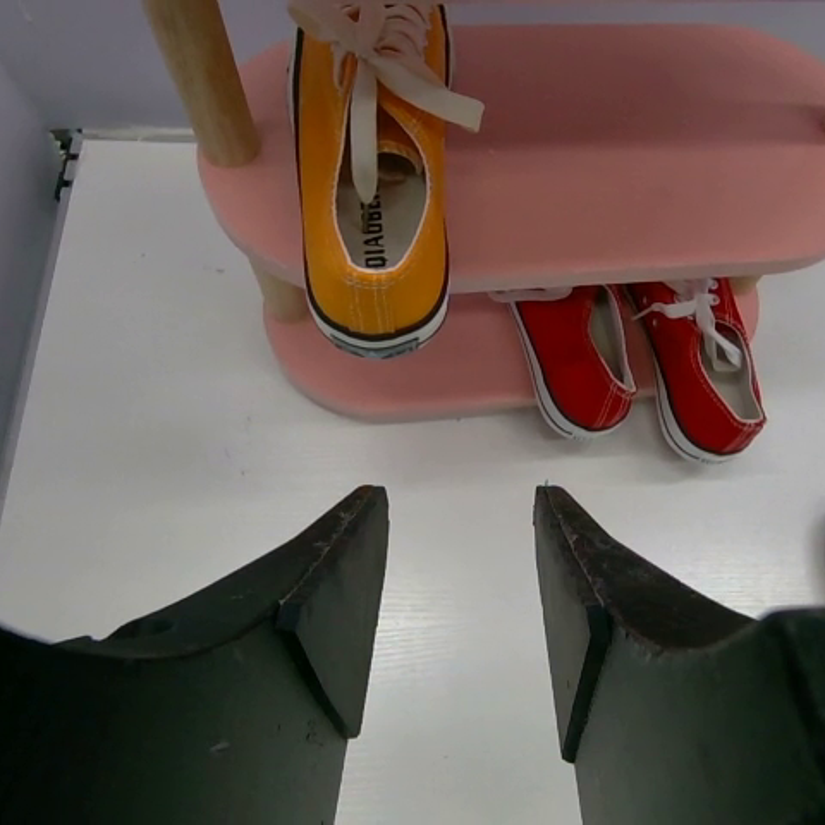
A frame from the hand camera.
Looking at the shoe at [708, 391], you'd find the gripper off to the left in this shot.
direction to move the shoe to reach the red sneaker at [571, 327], left or right: left
